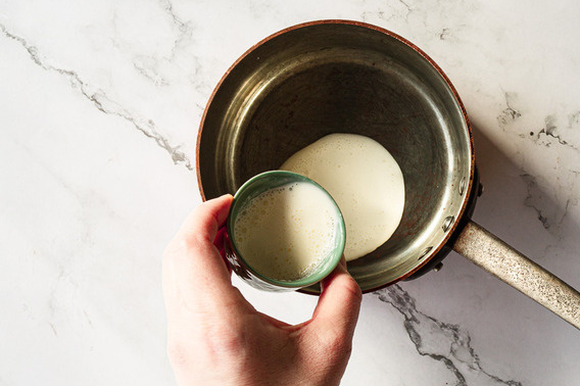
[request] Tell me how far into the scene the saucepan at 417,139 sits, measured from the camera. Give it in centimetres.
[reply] 45.1 cm
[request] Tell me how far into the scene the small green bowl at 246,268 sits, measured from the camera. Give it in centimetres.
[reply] 36.0 cm
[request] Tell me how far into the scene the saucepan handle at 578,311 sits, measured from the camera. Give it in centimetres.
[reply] 37.7 cm
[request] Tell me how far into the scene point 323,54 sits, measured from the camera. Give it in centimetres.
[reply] 44.7 cm
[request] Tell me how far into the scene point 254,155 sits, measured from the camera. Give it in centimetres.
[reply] 44.6 cm
